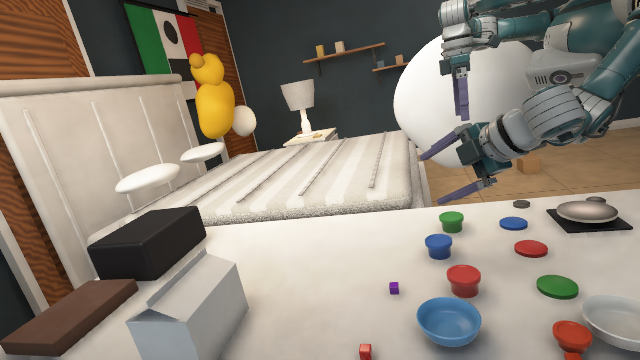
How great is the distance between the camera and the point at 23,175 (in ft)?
6.054

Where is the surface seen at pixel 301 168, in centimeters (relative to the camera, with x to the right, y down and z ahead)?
(-12.2, -7.6, 218.2)

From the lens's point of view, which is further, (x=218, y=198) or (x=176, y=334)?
(x=218, y=198)

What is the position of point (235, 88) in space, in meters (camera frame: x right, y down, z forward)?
(-1.125, -1.219, 4.408)

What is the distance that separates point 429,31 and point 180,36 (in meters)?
2.779

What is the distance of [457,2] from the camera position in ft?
2.388

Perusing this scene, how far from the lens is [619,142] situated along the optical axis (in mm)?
3340

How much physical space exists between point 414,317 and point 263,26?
444.3 centimetres

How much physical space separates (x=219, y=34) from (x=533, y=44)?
12.109ft

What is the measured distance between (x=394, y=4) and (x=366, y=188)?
10.515 feet

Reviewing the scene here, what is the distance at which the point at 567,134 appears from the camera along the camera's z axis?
0.420 metres

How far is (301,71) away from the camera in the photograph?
172.50 inches

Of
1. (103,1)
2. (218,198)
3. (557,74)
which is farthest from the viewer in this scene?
(103,1)

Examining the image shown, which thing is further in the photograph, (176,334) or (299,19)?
(299,19)

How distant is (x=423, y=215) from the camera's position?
0.957 m

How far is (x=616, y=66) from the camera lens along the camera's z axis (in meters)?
0.551

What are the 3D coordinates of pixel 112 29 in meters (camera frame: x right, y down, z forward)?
(-1.731, -1.255, 2.760)

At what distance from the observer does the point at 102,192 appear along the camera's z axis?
227.1 cm

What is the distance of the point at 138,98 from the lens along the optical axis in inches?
105.15

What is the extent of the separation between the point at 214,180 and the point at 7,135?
112.1cm

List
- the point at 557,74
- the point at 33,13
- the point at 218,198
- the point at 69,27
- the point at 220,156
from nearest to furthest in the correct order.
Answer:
the point at 557,74 → the point at 218,198 → the point at 33,13 → the point at 69,27 → the point at 220,156

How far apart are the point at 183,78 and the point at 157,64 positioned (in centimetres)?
32.7

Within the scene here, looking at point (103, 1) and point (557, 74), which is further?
point (103, 1)
